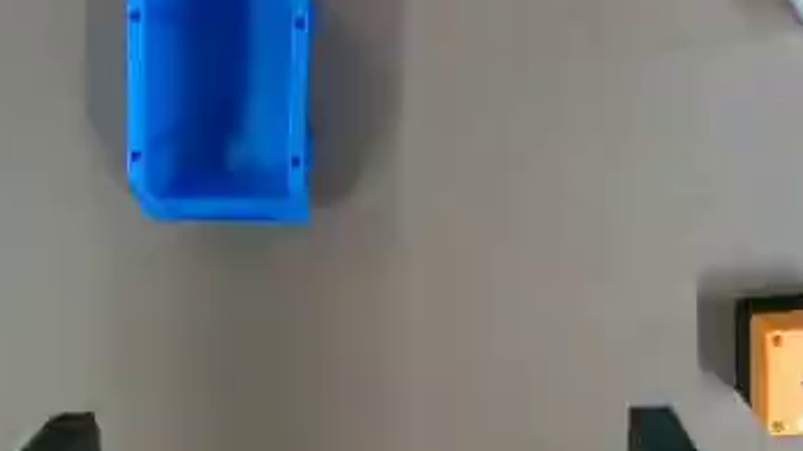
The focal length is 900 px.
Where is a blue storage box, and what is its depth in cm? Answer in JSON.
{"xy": [216, 28], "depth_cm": 63.2}
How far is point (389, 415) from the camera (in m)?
0.680
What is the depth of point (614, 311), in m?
0.670
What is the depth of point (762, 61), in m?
0.643
